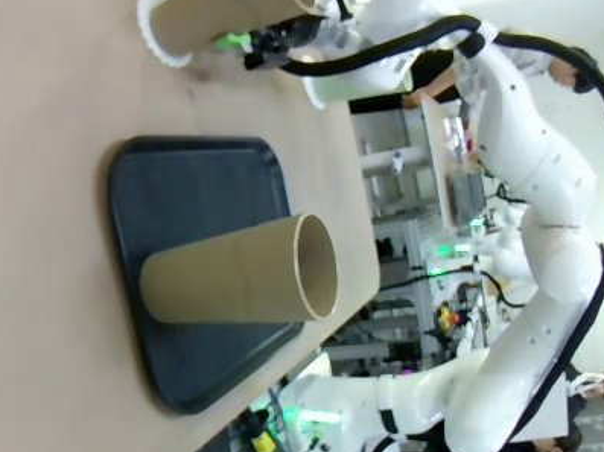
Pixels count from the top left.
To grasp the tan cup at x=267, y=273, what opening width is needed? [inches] 2.8in
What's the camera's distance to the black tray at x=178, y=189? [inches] 21.4in
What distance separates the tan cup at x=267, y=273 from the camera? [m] 0.406m
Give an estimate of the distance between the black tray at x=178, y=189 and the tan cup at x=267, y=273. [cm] 18.8cm
